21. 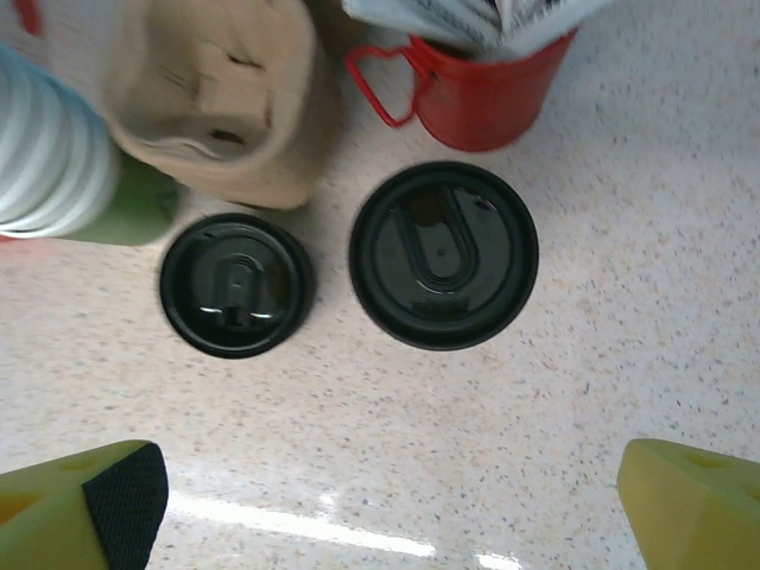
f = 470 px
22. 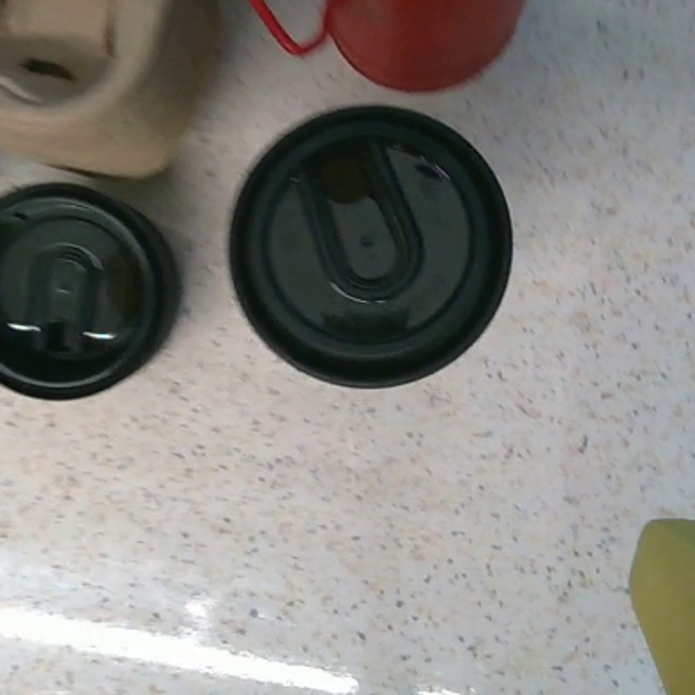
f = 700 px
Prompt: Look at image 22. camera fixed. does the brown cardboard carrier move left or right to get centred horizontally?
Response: right

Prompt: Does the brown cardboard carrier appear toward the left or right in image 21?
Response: left

